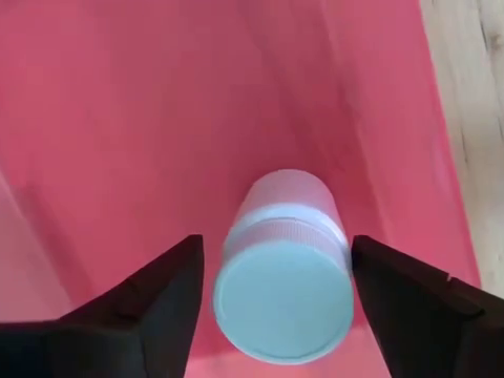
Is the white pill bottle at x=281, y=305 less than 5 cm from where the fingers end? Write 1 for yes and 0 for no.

1

